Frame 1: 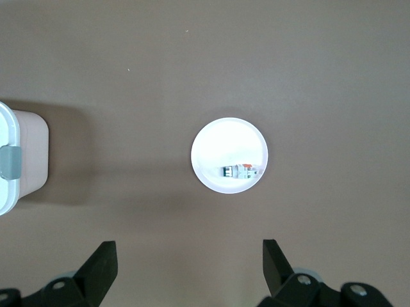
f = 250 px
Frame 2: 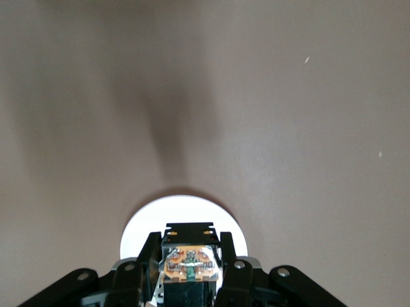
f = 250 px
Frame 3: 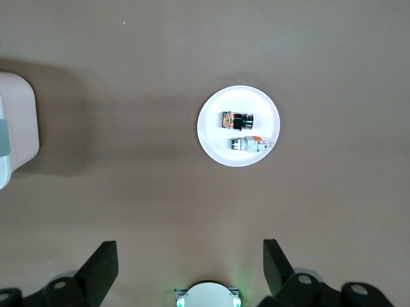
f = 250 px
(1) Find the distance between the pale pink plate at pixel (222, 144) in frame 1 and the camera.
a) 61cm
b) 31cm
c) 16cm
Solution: a) 61cm
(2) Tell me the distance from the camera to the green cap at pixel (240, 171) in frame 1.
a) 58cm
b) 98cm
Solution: a) 58cm
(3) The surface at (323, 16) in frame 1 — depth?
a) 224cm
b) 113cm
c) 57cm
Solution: c) 57cm
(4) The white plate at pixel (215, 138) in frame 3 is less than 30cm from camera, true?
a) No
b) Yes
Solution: a) No
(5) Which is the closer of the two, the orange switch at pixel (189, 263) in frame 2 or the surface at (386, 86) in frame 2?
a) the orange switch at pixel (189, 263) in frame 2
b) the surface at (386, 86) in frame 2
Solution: a) the orange switch at pixel (189, 263) in frame 2
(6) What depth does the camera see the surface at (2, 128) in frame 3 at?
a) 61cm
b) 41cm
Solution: b) 41cm
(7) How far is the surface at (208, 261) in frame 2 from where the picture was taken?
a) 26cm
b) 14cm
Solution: b) 14cm
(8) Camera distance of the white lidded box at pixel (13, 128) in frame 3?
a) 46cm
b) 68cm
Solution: a) 46cm
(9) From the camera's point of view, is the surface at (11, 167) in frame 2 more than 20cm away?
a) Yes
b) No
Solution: a) Yes
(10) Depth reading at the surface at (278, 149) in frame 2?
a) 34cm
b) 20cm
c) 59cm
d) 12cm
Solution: a) 34cm
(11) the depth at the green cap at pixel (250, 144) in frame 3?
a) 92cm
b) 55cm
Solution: b) 55cm
